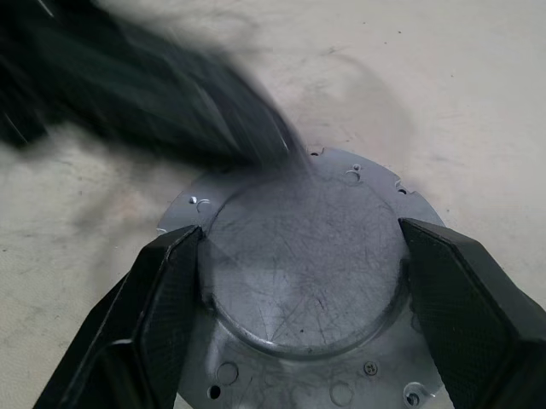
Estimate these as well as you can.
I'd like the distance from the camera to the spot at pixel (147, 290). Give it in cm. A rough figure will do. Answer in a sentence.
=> It's about 7cm away.
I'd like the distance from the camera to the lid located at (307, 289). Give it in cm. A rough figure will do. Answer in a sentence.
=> It's about 9cm away.
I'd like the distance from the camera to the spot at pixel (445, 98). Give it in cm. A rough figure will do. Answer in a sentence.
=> It's about 17cm away.
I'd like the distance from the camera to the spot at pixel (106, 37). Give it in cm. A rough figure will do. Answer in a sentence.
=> It's about 8cm away.
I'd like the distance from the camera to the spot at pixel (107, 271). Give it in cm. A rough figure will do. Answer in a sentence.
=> It's about 12cm away.
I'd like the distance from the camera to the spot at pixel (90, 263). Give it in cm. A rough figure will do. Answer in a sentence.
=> It's about 12cm away.
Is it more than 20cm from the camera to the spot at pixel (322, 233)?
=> Nope.
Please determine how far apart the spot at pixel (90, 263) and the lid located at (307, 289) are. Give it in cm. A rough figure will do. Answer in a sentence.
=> My estimate is 8cm.
